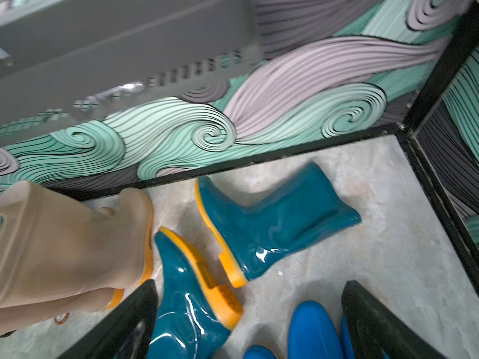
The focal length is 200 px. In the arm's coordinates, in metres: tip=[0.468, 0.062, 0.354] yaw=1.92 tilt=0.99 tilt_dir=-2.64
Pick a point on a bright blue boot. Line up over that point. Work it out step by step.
Bright blue boot: at (312, 337)
Where the gripper would land: (288, 298)
Error right in the image: about 0.037 m
Error up in the image: about -0.051 m
Image right, in the arm's axes = (cos(yaw), sin(yaw)) = (cos(1.92), sin(1.92)) = (-0.342, 0.940)
Image up, in the arm's axes = (-sin(yaw), cos(yaw)) = (-0.940, -0.342)
Move = error right * image right + error up * image up = 0.037 * (-0.342, 0.940) + (-0.051) * (-0.940, -0.342) = (0.035, 0.052) m
New position = tip + move = (0.468, 0.062) + (0.035, 0.052) = (0.503, 0.114) m
Length of the move = sqrt(0.035^2 + 0.052^2) = 0.063 m
Lined up already (within 0.02 m)? 0.063 >= 0.02, so no
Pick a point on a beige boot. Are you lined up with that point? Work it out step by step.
Beige boot: at (67, 249)
Where the gripper would land: (288, 298)
Error right in the image: about -0.311 m
Error up in the image: about 0.054 m
Image right, in the arm's axes = (cos(yaw), sin(yaw)) = (cos(1.92), sin(1.92)) = (-0.342, 0.940)
Image up, in the arm's axes = (-sin(yaw), cos(yaw)) = (-0.940, -0.342)
Move = error right * image right + error up * image up = -0.311 * (-0.342, 0.940) + 0.054 * (-0.940, -0.342) = (0.056, -0.311) m
New position = tip + move = (0.468, 0.062) + (0.056, -0.311) = (0.524, -0.249) m
Length of the move = sqrt(0.056^2 + (-0.311)^2) = 0.316 m
Lined up (within 0.02 m)? 0.316 >= 0.02, so no
